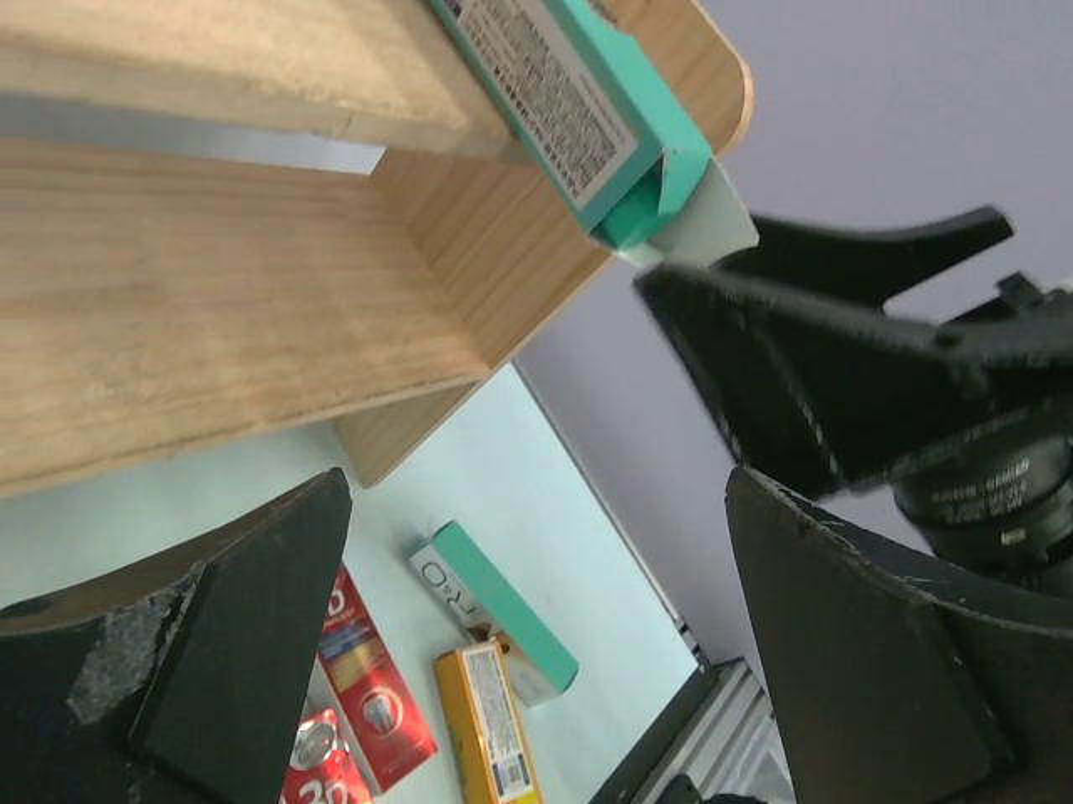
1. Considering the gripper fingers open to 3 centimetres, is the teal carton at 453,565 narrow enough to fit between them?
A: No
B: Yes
A
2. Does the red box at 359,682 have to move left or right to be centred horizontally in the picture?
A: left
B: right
B
